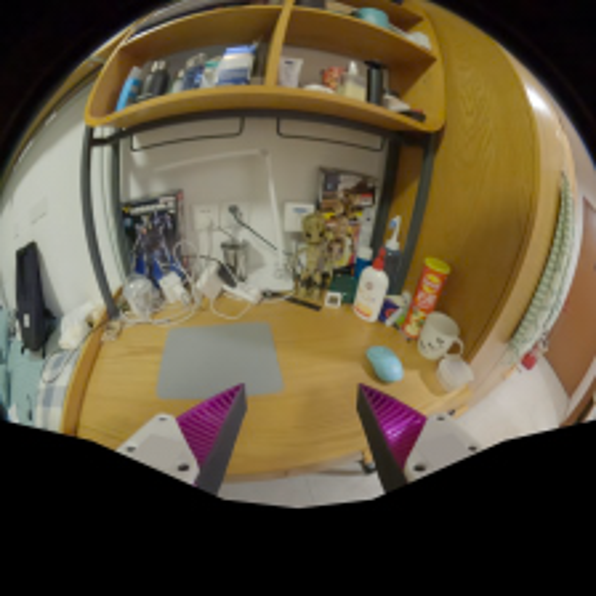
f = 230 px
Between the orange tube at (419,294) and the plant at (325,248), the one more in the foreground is the orange tube.
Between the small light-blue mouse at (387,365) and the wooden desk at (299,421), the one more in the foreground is the wooden desk.
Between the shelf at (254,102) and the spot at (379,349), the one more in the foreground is the shelf at (254,102).
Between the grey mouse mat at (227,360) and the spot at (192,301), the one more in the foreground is the grey mouse mat at (227,360).
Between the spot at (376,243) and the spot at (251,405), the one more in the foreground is the spot at (251,405).
